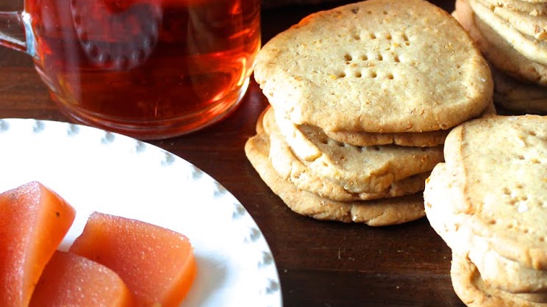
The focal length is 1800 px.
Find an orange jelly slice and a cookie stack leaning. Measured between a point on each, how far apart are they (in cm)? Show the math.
Orange jelly slice: pixel (148, 285), depth ≈ 50.7 cm
Cookie stack leaning: pixel (362, 109), depth ≈ 54.6 cm
Difference across the image ≈ 7.9 cm
Depth difference = 54.6 - 50.7 = 3.9 cm
Distance = sqrt(difference across the image^2 + depth difference^2) = sqrt(7.9^2 + 3.9^2) = 8.8 cm
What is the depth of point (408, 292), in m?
0.541
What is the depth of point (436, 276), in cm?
54.6
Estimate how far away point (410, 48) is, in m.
0.572
